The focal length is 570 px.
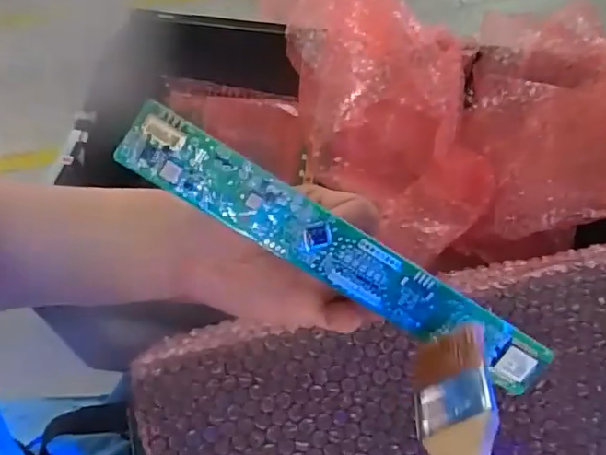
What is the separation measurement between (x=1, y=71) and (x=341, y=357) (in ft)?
5.18

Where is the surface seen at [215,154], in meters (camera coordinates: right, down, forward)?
(-0.032, -0.027, 0.207)

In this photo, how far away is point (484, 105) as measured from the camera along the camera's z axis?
2.221 ft

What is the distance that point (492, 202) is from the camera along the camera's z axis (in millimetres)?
623

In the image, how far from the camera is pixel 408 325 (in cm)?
24.1

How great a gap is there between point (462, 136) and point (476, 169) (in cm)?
6.8

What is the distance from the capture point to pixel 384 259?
229 mm

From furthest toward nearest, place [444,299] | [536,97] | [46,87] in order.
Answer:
[46,87]
[536,97]
[444,299]

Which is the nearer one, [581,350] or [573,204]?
[581,350]

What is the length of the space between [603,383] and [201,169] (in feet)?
1.12

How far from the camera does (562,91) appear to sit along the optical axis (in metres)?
0.64

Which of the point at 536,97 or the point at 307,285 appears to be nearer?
the point at 307,285

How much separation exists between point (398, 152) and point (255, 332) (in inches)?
13.29

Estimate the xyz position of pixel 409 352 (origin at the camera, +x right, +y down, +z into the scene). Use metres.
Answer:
(0.075, 0.088, 0.404)

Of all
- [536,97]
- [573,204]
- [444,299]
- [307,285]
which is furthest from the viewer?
[536,97]

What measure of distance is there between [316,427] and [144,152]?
0.806ft

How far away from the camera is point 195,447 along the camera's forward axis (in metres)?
0.37

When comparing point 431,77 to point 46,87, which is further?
point 46,87

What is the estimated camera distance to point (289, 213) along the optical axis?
21.7 centimetres

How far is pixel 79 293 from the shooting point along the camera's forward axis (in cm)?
31.3

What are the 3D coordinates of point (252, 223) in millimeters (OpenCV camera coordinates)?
(-19, -2, 216)

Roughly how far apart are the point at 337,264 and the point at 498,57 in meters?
0.54

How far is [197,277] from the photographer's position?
293 mm
